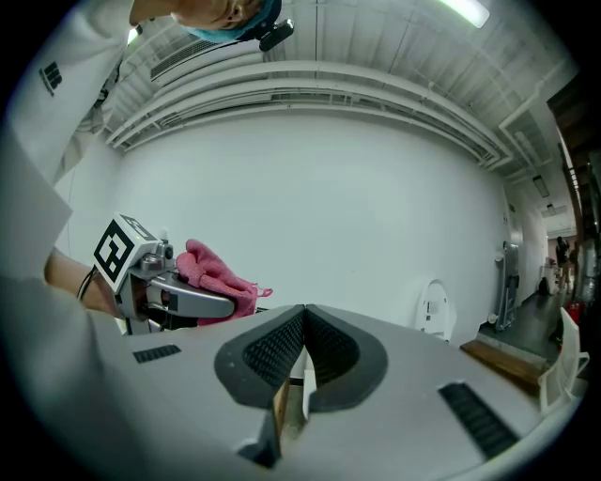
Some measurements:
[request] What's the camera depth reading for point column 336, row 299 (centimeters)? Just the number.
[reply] 101.0
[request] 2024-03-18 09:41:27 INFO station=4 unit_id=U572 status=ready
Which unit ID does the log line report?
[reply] The log line reports unit ID U572.
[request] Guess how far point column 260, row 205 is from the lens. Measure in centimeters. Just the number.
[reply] 113.5
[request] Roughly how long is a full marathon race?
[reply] About 42.2 kilometres
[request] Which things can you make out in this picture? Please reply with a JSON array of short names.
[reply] ["person", "gripper jaws", "hand-held gripper", "cube with black and white markers", "pink cloth item", "wall", "ceiling pipes", "ceiling light", "white chair"]
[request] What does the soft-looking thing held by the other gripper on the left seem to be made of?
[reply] It seems to be made of fabric.
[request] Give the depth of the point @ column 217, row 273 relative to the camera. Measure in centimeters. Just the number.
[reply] 13.5
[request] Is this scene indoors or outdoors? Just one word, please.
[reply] Indoors
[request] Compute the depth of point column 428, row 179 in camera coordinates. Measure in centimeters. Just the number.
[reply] 111.4
